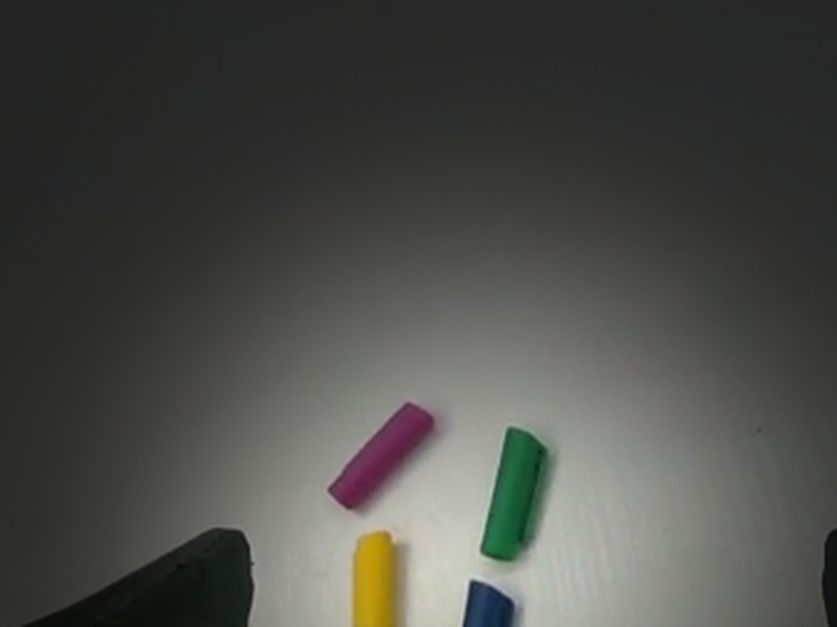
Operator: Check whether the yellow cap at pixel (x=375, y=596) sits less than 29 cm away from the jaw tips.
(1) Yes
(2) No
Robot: (1) Yes
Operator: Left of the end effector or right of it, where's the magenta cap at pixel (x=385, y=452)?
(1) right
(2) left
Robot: (2) left
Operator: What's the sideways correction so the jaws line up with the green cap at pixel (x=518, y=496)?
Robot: left by 0.6 cm
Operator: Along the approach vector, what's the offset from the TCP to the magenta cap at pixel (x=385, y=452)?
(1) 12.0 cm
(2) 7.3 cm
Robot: (1) 12.0 cm
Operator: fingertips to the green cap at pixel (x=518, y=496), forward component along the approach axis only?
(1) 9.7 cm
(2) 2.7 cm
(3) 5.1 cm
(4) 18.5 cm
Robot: (1) 9.7 cm
